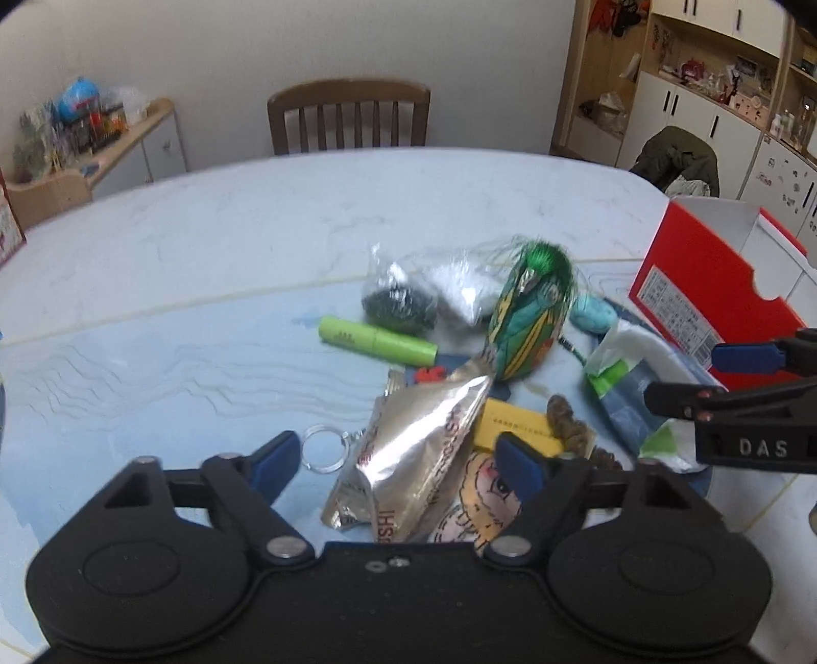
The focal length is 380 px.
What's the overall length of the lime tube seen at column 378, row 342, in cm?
8.2 cm
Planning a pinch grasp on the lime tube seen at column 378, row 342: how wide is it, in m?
0.020 m
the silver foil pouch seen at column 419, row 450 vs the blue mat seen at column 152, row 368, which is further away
the blue mat
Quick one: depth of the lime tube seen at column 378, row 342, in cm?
24.6 cm
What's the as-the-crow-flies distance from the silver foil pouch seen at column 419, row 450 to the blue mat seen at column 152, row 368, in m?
0.213 m
